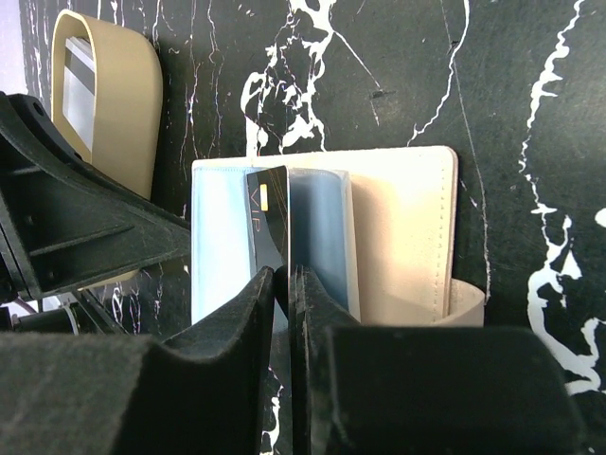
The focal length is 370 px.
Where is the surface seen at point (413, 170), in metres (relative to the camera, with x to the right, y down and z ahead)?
(0.035, -0.020, 0.120)

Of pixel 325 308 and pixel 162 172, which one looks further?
pixel 162 172

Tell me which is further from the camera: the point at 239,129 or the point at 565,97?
the point at 239,129

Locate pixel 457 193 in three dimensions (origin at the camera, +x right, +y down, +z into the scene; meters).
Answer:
(0.047, -0.011, 0.113)

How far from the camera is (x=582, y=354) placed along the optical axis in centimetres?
9.4

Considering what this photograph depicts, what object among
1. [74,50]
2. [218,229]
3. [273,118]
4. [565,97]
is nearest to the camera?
[565,97]

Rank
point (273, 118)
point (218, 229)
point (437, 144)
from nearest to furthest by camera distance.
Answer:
point (437, 144) < point (273, 118) < point (218, 229)

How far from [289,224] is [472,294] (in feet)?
0.22

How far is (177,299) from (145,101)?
130mm

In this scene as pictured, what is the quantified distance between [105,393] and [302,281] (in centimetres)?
9.3

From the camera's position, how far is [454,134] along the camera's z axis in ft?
0.37

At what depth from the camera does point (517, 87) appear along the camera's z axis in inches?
3.89

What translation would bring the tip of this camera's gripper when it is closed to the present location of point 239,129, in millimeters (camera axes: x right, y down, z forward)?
(-24, -68, 38)

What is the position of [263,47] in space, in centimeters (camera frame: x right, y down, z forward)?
(-1.8, -8.3, 16.9)

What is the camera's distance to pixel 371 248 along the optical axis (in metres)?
0.13

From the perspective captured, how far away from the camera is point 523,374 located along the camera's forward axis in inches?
1.24

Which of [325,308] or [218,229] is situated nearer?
[325,308]

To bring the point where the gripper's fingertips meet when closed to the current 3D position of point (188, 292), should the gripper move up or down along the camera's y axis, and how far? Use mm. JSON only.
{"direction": "down", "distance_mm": 23}

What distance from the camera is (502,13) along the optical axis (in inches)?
3.92

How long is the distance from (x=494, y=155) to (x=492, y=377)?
89 mm

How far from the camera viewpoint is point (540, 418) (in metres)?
0.03

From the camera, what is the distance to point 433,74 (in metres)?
0.12

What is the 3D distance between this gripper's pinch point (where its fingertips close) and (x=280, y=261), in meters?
0.006

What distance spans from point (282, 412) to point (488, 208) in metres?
0.14

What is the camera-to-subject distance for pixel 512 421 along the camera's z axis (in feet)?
0.10

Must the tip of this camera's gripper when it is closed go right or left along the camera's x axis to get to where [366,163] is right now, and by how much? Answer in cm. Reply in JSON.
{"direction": "right", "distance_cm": 3.1}

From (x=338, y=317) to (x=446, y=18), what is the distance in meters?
0.09
